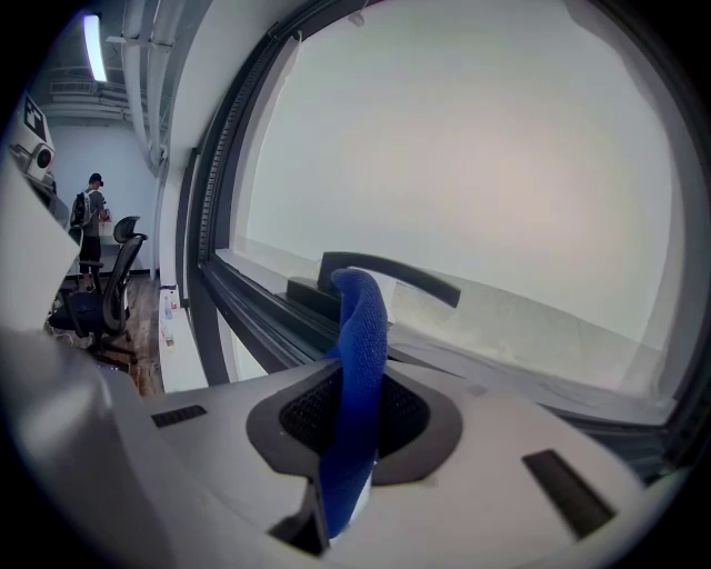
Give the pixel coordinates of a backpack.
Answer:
[86,211]

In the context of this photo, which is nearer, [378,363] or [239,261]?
[378,363]

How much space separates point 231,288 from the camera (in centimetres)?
22.1

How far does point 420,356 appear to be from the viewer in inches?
4.60

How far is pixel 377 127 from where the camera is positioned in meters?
0.15

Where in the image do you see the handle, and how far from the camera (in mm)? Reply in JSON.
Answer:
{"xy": [391, 268], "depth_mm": 124}

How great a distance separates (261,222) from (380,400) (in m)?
0.34

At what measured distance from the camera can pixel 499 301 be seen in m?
0.11

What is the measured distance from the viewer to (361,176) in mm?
164

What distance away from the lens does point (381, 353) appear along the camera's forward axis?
0.08 metres

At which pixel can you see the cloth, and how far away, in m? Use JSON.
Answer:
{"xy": [359, 366], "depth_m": 0.079}

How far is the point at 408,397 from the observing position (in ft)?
0.22

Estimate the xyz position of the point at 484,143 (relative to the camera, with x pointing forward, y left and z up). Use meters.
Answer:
(0.097, -0.105, 0.113)

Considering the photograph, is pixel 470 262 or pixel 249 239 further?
pixel 249 239

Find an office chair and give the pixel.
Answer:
(109, 291)

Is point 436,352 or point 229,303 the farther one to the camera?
point 229,303

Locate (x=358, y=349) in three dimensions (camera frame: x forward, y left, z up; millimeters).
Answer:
(83, 1, -37)

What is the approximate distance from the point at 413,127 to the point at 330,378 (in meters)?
0.22

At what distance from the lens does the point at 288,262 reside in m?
0.24

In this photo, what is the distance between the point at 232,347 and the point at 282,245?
46.7 centimetres

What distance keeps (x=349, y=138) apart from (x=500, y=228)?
0.621ft
